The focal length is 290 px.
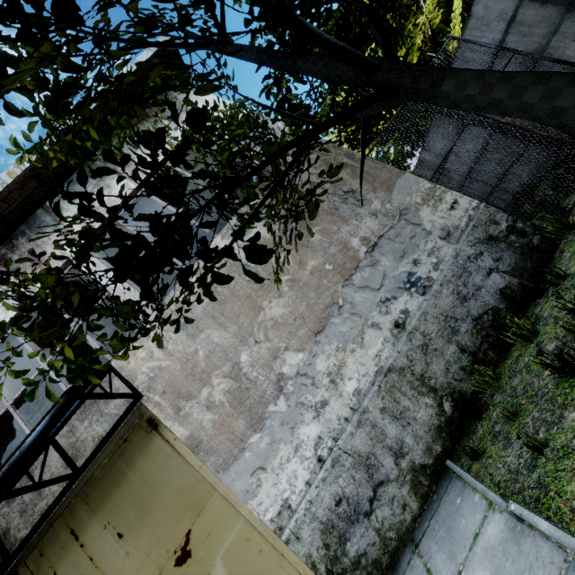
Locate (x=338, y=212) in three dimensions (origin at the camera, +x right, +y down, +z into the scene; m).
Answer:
(1.01, -1.49, 5.71)

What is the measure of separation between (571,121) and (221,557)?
6.03 meters

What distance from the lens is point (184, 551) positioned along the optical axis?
4113 mm

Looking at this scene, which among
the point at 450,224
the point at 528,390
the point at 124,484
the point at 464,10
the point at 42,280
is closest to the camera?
the point at 42,280

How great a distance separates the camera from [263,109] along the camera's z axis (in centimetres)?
479

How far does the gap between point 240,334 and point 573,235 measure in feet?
18.6

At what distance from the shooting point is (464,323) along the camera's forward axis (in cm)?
462

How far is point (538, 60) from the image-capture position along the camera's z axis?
6.65 m

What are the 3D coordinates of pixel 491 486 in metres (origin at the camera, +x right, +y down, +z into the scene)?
(2.09, 2.03, 2.94)

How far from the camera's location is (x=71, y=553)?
4320 millimetres

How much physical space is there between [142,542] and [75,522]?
3.86 feet

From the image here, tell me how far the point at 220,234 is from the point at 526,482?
5650 millimetres

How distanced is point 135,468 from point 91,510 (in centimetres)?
86

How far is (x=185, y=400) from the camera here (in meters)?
4.89

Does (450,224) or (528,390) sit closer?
(528,390)

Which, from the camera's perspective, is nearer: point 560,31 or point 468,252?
point 468,252

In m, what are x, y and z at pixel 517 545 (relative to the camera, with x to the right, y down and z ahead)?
(1.81, 2.04, 2.27)

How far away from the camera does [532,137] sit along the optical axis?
7.98m

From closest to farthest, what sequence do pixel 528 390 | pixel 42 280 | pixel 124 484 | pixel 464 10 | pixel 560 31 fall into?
pixel 42 280 → pixel 528 390 → pixel 124 484 → pixel 560 31 → pixel 464 10

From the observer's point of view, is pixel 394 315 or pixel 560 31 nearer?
pixel 394 315

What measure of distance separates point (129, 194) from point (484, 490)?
8053 millimetres

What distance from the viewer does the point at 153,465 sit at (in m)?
4.57

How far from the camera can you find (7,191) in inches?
256
